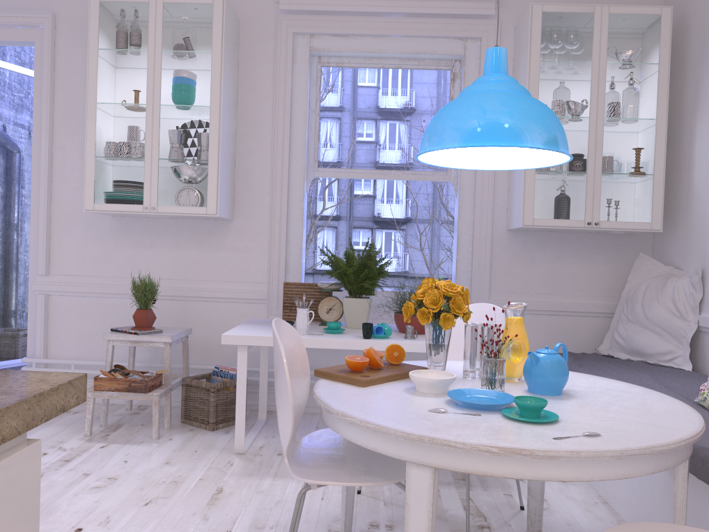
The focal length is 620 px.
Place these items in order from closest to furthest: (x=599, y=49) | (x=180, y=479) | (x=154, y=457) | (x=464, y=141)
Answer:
(x=464, y=141)
(x=180, y=479)
(x=154, y=457)
(x=599, y=49)

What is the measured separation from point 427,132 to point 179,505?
177cm

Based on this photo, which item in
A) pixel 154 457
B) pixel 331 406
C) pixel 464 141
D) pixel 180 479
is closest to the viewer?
pixel 331 406

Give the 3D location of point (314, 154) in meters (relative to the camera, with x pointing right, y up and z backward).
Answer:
(-0.27, 0.76, -4.20)

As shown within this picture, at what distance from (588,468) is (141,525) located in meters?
1.69

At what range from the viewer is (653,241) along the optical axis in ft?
13.1

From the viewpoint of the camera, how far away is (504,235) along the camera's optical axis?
4.03 metres

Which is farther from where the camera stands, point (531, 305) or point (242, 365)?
point (531, 305)

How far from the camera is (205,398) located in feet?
11.7

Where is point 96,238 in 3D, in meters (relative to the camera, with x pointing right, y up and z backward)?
(-1.72, 0.19, -4.11)

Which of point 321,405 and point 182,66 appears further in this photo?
point 182,66

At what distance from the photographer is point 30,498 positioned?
2.70ft

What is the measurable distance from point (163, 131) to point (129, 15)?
2.35ft

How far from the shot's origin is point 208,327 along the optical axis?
13.5 feet

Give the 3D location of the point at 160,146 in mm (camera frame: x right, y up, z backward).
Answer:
(-1159, 712, -3689)

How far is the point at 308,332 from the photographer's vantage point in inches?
128

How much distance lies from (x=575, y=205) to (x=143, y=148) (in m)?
2.58

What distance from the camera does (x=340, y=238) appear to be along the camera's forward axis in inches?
292

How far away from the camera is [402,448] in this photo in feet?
4.90

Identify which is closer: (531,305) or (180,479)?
(180,479)

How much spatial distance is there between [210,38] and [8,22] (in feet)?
4.99

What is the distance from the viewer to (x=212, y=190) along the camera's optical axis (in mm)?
3685

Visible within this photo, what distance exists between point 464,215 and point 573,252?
744 millimetres
